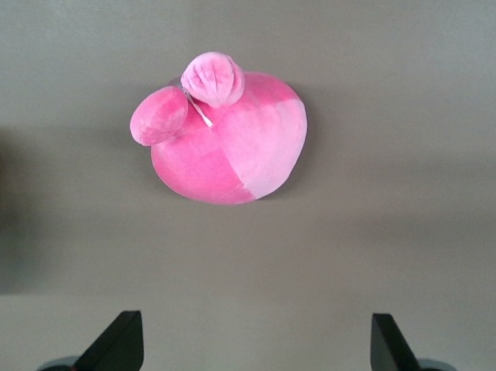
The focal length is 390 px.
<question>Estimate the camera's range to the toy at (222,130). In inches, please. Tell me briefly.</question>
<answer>It's 14.8 in away.</answer>
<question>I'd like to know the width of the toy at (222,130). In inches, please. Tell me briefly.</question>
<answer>My estimate is 6.9 in.</answer>
